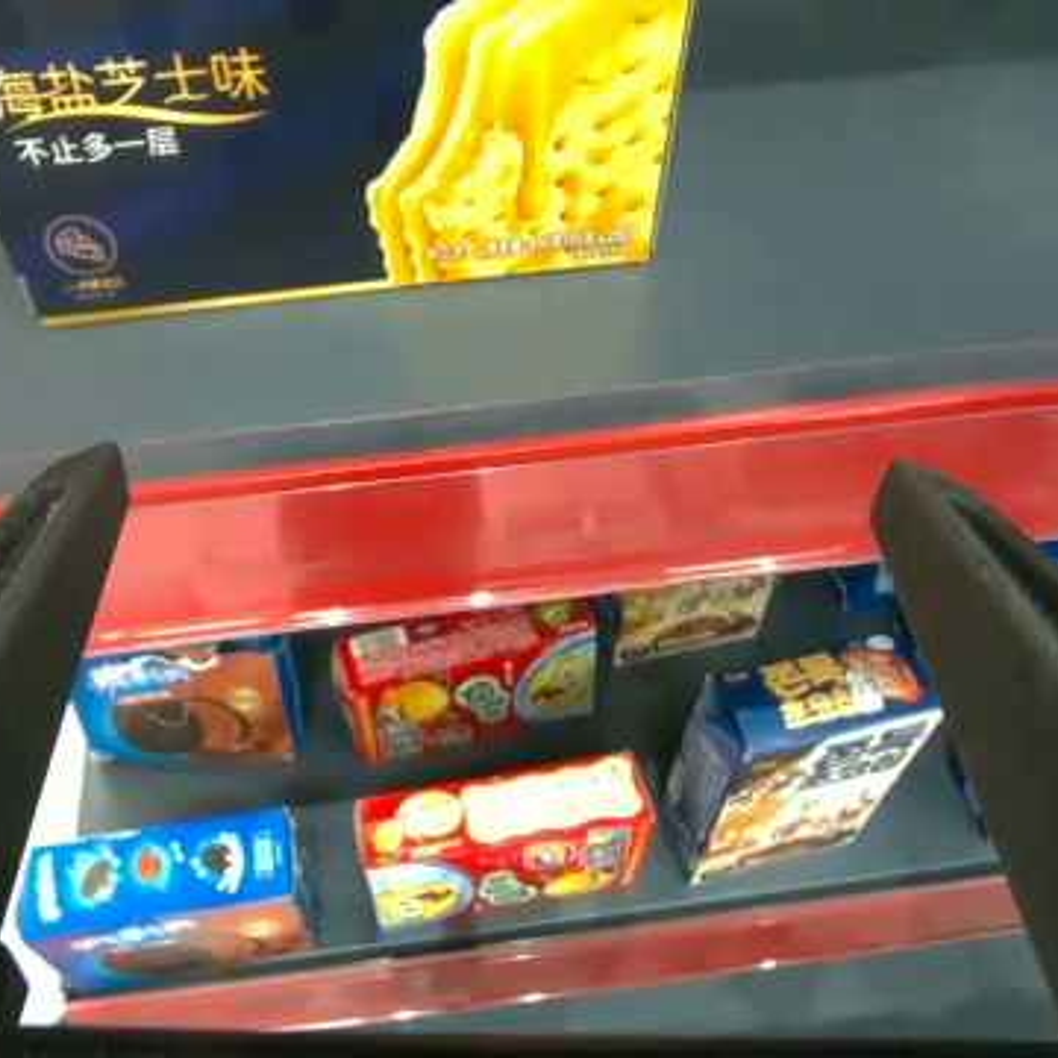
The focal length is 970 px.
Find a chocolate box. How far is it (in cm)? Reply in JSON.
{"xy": [477, 847], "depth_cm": 45.9}
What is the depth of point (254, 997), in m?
0.500
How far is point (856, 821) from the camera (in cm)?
50.7
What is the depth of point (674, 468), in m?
0.212
